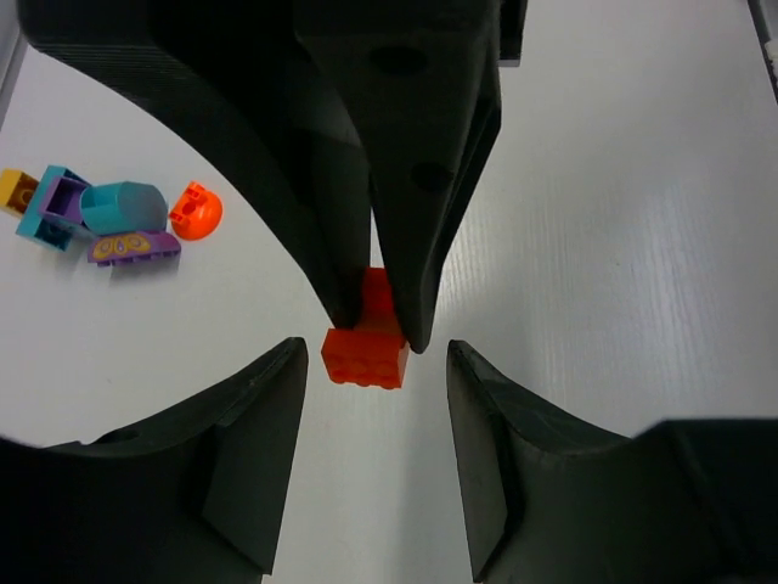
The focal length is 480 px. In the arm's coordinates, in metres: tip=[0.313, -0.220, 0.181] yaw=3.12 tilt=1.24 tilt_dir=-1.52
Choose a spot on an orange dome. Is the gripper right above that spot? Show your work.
Orange dome: pixel (195, 211)
Where the gripper would land: (373, 350)
Gap right in the picture ~ -0.194 m
Gap up in the picture ~ 0.167 m
Picture right, in the arm's axes = (cos(yaw), sin(yaw)) = (cos(3.12), sin(3.12)) = (-1.000, 0.022)
Picture up, in the arm's axes = (-sin(yaw), cos(yaw)) = (-0.022, -1.000)
Move = gap right * picture right + gap up * picture up = -0.194 * (-1.000, 0.022) + 0.167 * (-0.022, -1.000) = (0.190, -0.171) m
Target = tip + move = (0.313, -0.220) + (0.190, -0.171) = (0.503, -0.391) m
Distance to move = sqrt(0.190**2 + (-0.171)**2) = 0.256 m
Lined up (within 0.02 m)? 0.256 >= 0.02, so no
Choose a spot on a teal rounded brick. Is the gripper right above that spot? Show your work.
Teal rounded brick: pixel (122, 207)
Where the gripper would land: (373, 350)
Gap right in the picture ~ -0.222 m
Gap up in the picture ~ 0.147 m
Picture right, in the arm's axes = (cos(yaw), sin(yaw)) = (cos(3.12), sin(3.12)) = (-1.000, 0.022)
Picture up, in the arm's axes = (-sin(yaw), cos(yaw)) = (-0.022, -1.000)
Move = gap right * picture right + gap up * picture up = -0.222 * (-1.000, 0.022) + 0.147 * (-0.022, -1.000) = (0.219, -0.152) m
Target = tip + move = (0.313, -0.220) + (0.219, -0.152) = (0.532, -0.372) m
Distance to move = sqrt(0.219**2 + (-0.152)**2) = 0.267 m
Lined up (within 0.02 m)? 0.267 >= 0.02, so no
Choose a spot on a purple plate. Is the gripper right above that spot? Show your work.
Purple plate: pixel (134, 247)
Where the gripper would land: (373, 350)
Gap right in the picture ~ -0.227 m
Gap up in the picture ~ 0.126 m
Picture right, in the arm's axes = (cos(yaw), sin(yaw)) = (cos(3.12), sin(3.12)) = (-1.000, 0.022)
Picture up, in the arm's axes = (-sin(yaw), cos(yaw)) = (-0.022, -1.000)
Move = gap right * picture right + gap up * picture up = -0.227 * (-1.000, 0.022) + 0.126 * (-0.022, -1.000) = (0.224, -0.131) m
Target = tip + move = (0.313, -0.220) + (0.224, -0.131) = (0.537, -0.351) m
Distance to move = sqrt(0.224**2 + (-0.131)**2) = 0.259 m
Lined up (within 0.02 m)? 0.259 >= 0.02, so no
